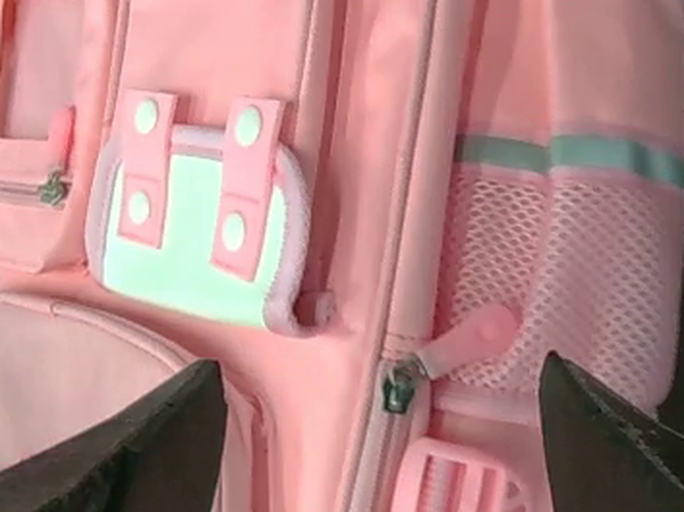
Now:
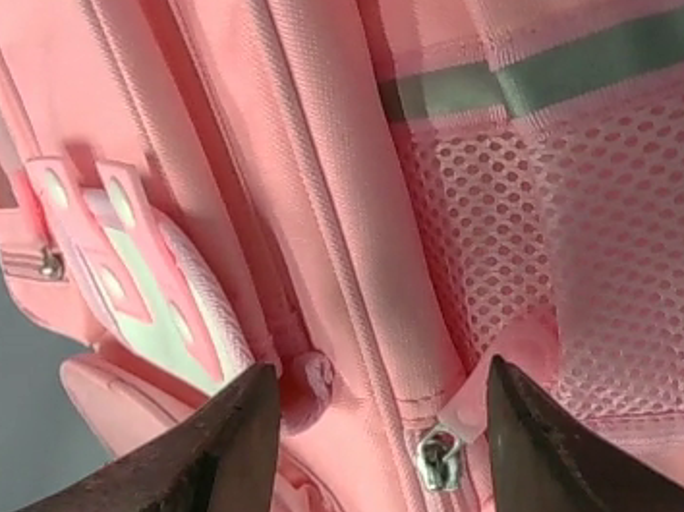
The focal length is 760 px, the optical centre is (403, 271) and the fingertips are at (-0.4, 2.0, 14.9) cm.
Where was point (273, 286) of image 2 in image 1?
[317, 236]
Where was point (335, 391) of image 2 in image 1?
[331, 323]
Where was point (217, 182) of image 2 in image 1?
[321, 146]
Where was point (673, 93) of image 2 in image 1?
[642, 189]
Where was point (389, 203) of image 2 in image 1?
[438, 203]
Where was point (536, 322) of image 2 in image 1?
[504, 311]
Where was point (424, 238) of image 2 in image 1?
[444, 237]
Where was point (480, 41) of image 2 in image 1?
[545, 121]
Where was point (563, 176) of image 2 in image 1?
[571, 208]
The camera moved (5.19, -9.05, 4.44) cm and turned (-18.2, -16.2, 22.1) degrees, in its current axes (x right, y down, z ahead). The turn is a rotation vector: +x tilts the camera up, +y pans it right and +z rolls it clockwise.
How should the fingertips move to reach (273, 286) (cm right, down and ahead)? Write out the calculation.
In image 1: (317, 236)
Lens distortion: small
Without the rotation = (317, 236) rotated by (18.2, 16.2, -22.1) degrees = (475, -19)
Parallax in y = -19 - 286 = -305 px
Pixels from centre = -19 - 271 = -290 px
Depth = (focal length * move down - pixels from centre * move ahead) / parallax = (760 * (-9.05) - (-290) * 4.44) / (-305) = (-6878 - (-1287.6)) / (-305) = -5590.4 / (-305) = 18.3 cm
Right of the camera = (x - centre x) * depth / focal length = (273 - 403) * 18.3 / 760 = -3.1 cm
Down from the camera = (y - centre y) * depth / focal length = (286 - 271) * 18.3 / 760 = 0.4 cm
Offset = (right, down, depth) - fingertips = (-3.1, 0.4, 18.3) - (-0.4, 2.0, 14.9) = (-2.7, -1.6, 3.4) cm
Between the fingers? no
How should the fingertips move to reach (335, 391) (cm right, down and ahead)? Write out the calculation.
In image 1: (331, 323)
Lens distortion: small
Without the rotation = (331, 323) rotated by (18.2, 16.2, -22.1) degrees = (523, 63)
Parallax in y = 63 - 391 = -328 px
Pixels from centre = 63 - 271 = -208 px
Depth = (focal length * move down - pixels from centre * move ahead) / parallax = (760 * (-9.05) - (-208) * 4.44) / (-328) = (-6878 - (-923.52)) / (-328) = -5954.48 / (-328) = 18.2 cm
Right of the camera = (x - centre x) * depth / focal length = (335 - 403) * 18.2 / 760 = -1.6 cm
Down from the camera = (y - centre y) * depth / focal length = (391 - 271) * 18.2 / 760 = 2.9 cm
Offset = (right, down, depth) - fingertips = (-1.6, 2.9, 18.2) - (-0.4, 2.0, 14.9) = (-1.2, 0.9, 3.3) cm
Between the fingers? no
